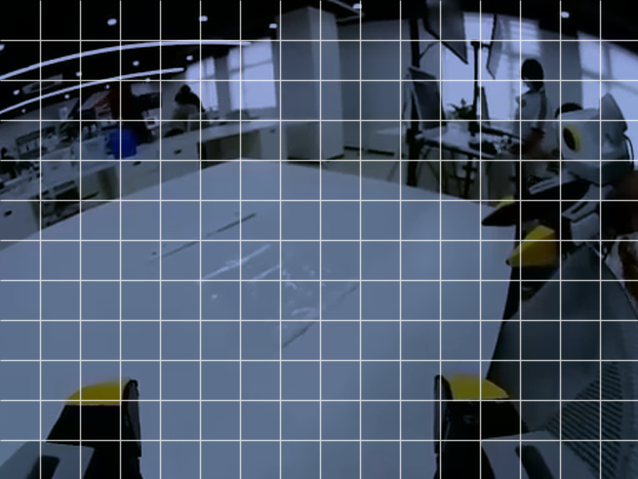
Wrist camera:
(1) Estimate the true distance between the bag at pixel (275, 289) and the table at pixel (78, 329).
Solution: around 13.0 inches
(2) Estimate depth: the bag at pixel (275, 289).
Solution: around 17.5 inches
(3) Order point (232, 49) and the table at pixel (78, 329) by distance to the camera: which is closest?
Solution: the table at pixel (78, 329)
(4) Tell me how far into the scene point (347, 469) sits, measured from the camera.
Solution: around 7.9 inches
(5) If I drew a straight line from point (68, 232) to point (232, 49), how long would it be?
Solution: around 231.0 inches
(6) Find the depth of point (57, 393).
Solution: around 8.6 inches
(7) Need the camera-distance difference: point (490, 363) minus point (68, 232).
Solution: around -14.4 inches
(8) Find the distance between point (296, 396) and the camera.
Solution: around 10.9 inches
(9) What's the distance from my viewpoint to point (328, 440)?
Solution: around 9.0 inches
